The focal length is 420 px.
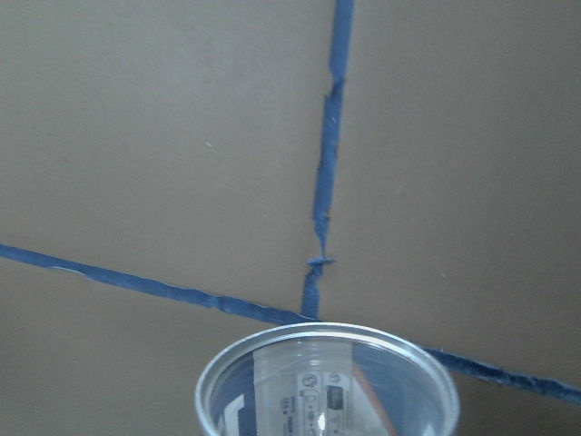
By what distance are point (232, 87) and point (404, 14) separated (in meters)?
0.126

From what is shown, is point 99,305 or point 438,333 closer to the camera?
point 438,333

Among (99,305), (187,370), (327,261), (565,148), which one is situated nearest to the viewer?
(565,148)

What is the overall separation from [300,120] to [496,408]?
0.213 m

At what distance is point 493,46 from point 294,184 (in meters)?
0.146

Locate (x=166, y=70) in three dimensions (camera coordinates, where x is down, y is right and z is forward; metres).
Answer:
(-0.117, -0.097, 0.330)

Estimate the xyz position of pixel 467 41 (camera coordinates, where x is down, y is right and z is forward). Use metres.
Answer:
(-0.108, 0.106, 0.254)

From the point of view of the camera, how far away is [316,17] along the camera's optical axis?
0.944 ft

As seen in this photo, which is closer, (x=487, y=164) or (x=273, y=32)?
(x=487, y=164)

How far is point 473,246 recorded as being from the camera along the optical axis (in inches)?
9.78

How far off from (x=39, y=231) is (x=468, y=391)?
0.361 metres

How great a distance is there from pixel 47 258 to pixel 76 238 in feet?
0.123

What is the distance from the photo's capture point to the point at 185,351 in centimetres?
31.5

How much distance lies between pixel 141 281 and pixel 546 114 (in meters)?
0.298

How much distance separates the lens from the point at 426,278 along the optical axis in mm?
257

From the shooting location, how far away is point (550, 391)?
230mm

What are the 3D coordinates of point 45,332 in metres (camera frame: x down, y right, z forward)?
(0.098, -0.213, 0.366)

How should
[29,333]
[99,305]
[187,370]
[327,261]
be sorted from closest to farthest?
[327,261] → [187,370] → [99,305] → [29,333]

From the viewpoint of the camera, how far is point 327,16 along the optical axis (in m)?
0.285

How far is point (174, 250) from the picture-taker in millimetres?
322

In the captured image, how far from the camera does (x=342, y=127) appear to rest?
27.9cm

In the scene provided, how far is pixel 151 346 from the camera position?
32.6 centimetres
